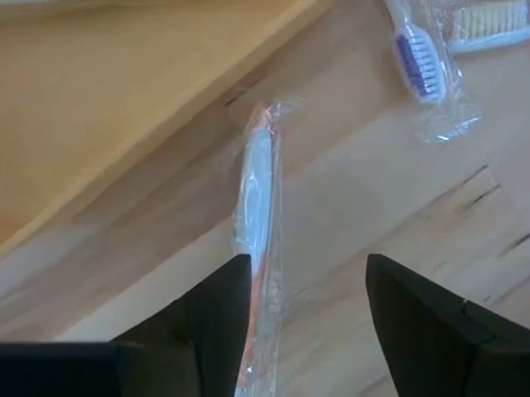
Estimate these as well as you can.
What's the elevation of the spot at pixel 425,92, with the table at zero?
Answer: 0.0 centimeters.
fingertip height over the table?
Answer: 4.3 centimeters.
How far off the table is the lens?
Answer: 15.0 centimeters.
